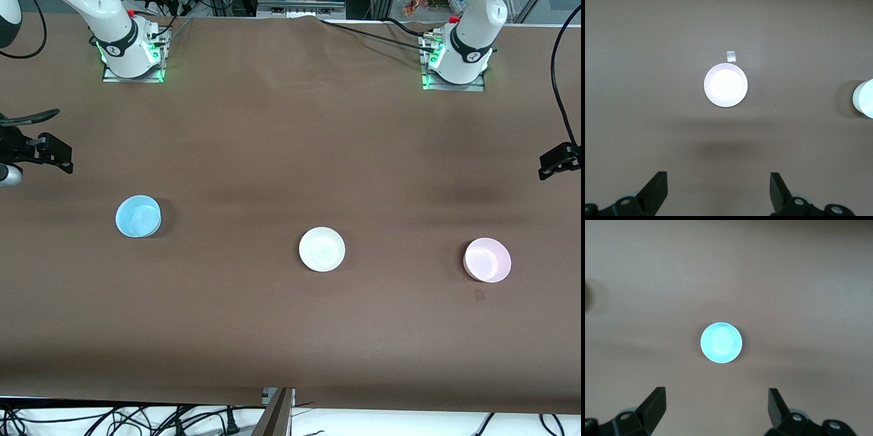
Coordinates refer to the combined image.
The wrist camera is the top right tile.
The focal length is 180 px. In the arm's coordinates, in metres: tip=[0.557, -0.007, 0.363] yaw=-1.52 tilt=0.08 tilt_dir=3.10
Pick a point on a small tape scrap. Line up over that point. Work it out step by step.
Small tape scrap: at (731, 56)
Where the gripper would land: (727, 110)
Error right in the picture ≈ 0.015 m
Error up in the picture ≈ 0.156 m
Picture right, in the arm's axes = (cos(yaw), sin(yaw)) = (cos(-1.52), sin(-1.52)) = (0.051, -0.999)
Picture up, in the arm's axes = (-sin(yaw), cos(yaw)) = (0.999, 0.051)
Move = error right × picture right + error up × picture up = 0.015 × (0.051, -0.999) + 0.156 × (0.999, 0.051) = (0.157, -0.007) m
Goal = tip + move = (0.557, -0.007) + (0.157, -0.007) = (0.714, -0.014) m
Distance to move = √(0.157² + (-0.007)²) = 0.157 m
Lined up before moving (within 0.02 m)? 0.157 ≥ 0.02, so no
